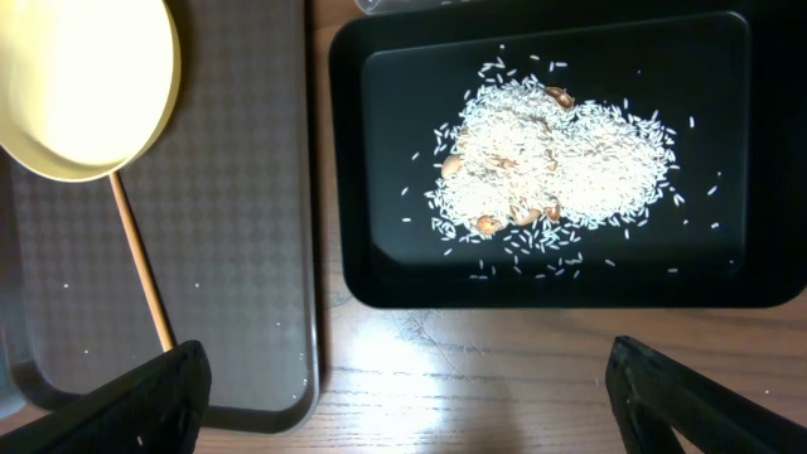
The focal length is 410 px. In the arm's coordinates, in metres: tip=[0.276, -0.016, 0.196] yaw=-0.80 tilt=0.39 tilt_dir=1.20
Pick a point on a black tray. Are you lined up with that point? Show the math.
Black tray: pixel (708, 51)
Where the gripper would land: (449, 251)
Gap right in the image: about 0.159 m
Gap up in the image: about 0.132 m
Image right, in the arm's axes = (cos(yaw), sin(yaw)) = (cos(-0.80), sin(-0.80)) = (0.697, -0.717)
Image up, in the arm's axes = (-sin(yaw), cos(yaw)) = (0.717, 0.697)
Move = gap right * image right + gap up * image up = 0.159 * (0.697, -0.717) + 0.132 * (0.717, 0.697) = (0.205, -0.022) m
Goal = tip + move = (0.276, -0.016) + (0.205, -0.022) = (0.481, -0.038) m
Length of the move = sqrt(0.205^2 + (-0.022)^2) = 0.206 m
Lined up (within 0.02 m)? 0.206 >= 0.02, so no
